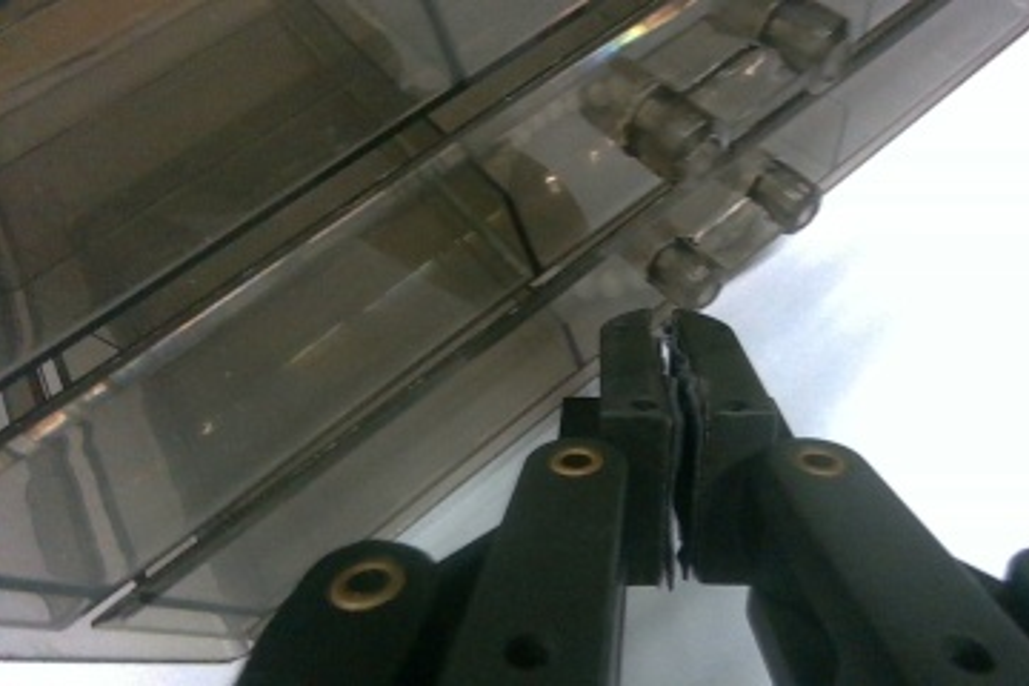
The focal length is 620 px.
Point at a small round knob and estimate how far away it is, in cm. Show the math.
Location: (687, 270)
Edge pixels: (660, 248), (710, 299)
Size in the image = √((710 - 660)² + (299 - 248)²) = 71 px
Physical size ≈ 1.3 cm
Distance from the camera = focal length · physical size / size in the image = 620 · 1.3 / 71 = 11.4 cm
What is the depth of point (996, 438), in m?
0.107
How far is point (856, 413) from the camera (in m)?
0.112
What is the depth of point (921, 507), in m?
0.103
